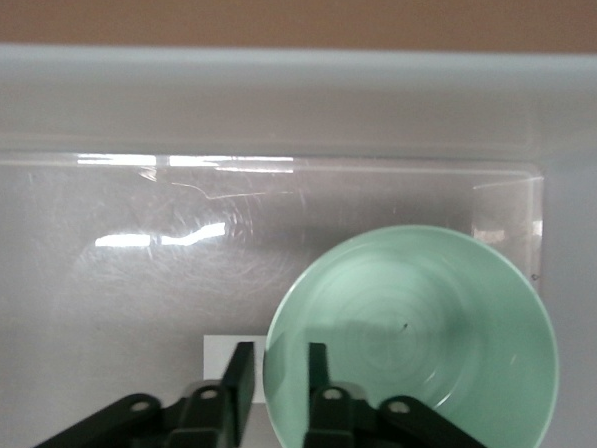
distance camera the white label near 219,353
Roughly 20.0 cm from the viewpoint.
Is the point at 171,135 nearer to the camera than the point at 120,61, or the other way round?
The point at 120,61.
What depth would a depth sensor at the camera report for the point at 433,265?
Roughly 19.6 cm.
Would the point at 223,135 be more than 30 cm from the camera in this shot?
no
